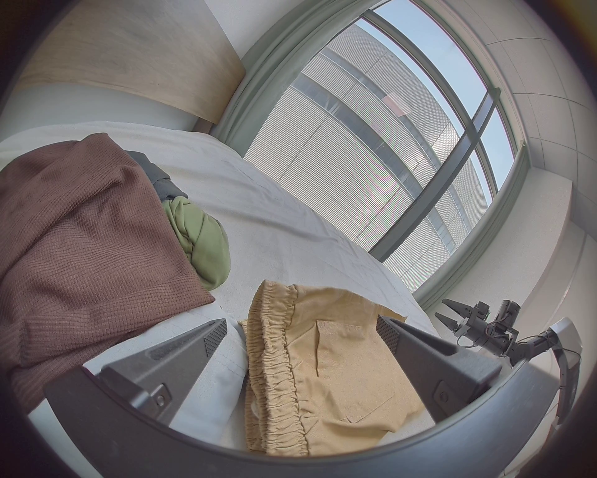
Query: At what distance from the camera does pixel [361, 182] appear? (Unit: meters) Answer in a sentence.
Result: The distance from the camera to pixel [361, 182] is 1.121 metres.
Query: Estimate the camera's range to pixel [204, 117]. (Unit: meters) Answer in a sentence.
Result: From where the picture was taken, pixel [204, 117] is about 0.657 metres away.
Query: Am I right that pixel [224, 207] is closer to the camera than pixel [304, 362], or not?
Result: No.
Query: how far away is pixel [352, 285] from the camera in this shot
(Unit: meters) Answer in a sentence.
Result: The distance between the lens and pixel [352, 285] is 0.450 metres.
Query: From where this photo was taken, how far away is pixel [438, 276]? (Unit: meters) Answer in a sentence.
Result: The depth at pixel [438, 276] is 1.293 metres.
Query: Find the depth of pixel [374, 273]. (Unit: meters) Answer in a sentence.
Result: In this image, the depth of pixel [374, 273] is roughly 0.782 metres.
